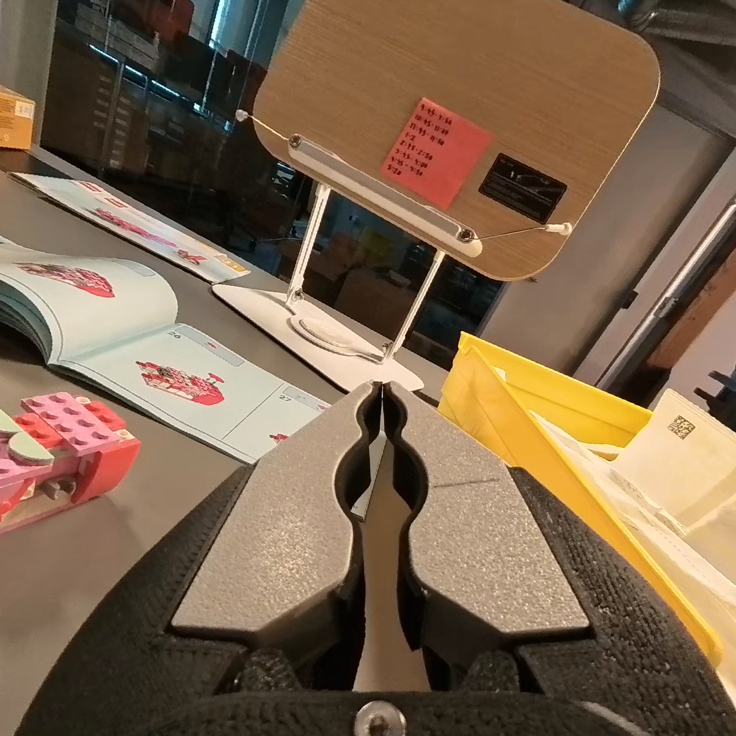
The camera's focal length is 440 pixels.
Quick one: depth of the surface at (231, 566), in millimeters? About 71 millimeters.
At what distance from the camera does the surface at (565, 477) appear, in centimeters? About 18.4 centimeters.
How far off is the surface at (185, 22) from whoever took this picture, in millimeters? About 3812 millimeters.
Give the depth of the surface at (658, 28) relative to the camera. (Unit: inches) About 115.6 inches.
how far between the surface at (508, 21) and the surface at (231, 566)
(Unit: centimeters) About 52.8 centimeters.
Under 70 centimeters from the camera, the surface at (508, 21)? Yep.
